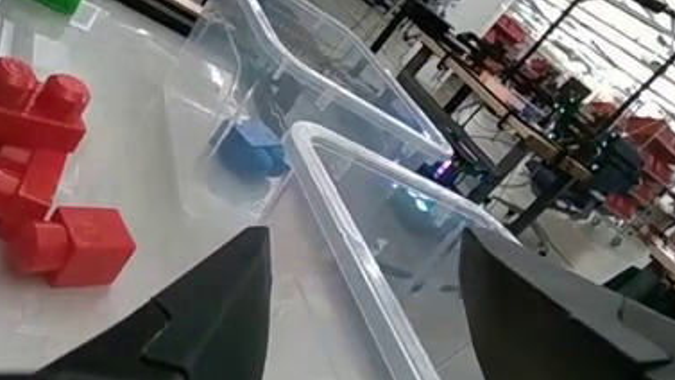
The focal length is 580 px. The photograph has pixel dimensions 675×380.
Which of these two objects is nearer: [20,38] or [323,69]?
[20,38]

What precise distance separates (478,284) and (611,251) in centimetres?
483.2

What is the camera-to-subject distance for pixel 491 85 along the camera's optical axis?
3504 mm

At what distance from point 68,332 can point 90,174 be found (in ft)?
0.466

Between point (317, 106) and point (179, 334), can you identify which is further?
point (317, 106)

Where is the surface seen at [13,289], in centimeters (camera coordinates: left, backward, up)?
(16.5, -28.6, -5.1)

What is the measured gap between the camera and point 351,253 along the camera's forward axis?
0.206 metres

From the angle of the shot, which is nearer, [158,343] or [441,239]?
[158,343]

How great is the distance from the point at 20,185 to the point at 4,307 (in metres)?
0.065

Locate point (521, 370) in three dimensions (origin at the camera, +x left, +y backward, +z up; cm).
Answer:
(-2.6, -8.4, -2.5)

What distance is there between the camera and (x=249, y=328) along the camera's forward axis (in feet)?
0.287

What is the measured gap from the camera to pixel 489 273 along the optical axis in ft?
0.302

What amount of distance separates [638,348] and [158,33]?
2.342ft

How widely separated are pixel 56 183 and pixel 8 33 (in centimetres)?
23.3

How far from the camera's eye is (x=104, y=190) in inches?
15.53

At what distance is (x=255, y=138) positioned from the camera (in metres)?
0.409

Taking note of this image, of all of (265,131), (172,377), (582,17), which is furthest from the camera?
(582,17)

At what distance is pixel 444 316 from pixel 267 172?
0.162 metres

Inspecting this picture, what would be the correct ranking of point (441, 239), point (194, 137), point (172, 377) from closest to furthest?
point (172, 377) < point (441, 239) < point (194, 137)

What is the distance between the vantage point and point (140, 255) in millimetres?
369

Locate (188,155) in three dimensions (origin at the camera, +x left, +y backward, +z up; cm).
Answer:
(12.3, -47.2, 2.9)

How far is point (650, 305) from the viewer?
2.836 meters

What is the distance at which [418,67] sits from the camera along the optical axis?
3742 millimetres
